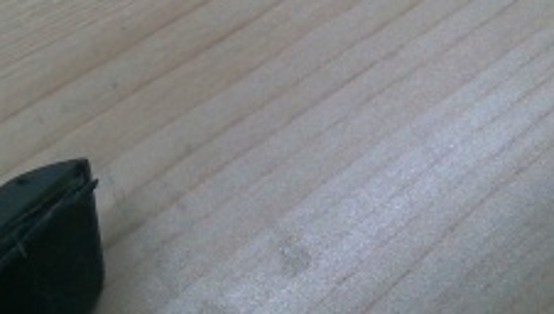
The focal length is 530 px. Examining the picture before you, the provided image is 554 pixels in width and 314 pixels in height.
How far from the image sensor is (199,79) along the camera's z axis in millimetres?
119

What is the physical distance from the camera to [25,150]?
0.375ft

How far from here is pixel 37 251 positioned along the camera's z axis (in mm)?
71

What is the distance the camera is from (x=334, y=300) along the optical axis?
0.321 ft

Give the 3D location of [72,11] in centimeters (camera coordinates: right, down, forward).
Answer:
(-4.9, -3.5, 12.9)

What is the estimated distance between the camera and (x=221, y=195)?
10.8 centimetres

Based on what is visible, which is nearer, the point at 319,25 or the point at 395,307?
the point at 395,307

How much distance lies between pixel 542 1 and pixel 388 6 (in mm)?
37

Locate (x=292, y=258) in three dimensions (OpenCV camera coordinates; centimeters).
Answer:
(0.3, 1.9, 10.1)

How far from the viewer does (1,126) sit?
117mm

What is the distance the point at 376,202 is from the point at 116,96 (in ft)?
0.199

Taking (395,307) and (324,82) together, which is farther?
(324,82)

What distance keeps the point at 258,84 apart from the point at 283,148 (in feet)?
0.054

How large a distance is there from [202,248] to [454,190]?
0.051 m

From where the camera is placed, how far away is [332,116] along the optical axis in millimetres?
113

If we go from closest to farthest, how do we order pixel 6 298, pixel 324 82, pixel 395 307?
1. pixel 6 298
2. pixel 395 307
3. pixel 324 82

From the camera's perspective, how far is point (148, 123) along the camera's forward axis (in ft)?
0.378

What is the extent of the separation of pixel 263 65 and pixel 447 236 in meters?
0.054

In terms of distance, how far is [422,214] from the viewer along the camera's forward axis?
103 mm

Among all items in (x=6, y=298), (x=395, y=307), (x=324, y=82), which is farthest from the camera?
(x=324, y=82)

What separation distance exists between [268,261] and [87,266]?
0.110 feet

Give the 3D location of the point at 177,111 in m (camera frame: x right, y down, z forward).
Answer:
(-0.021, -0.010, 0.116)

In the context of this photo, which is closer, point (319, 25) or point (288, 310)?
point (288, 310)
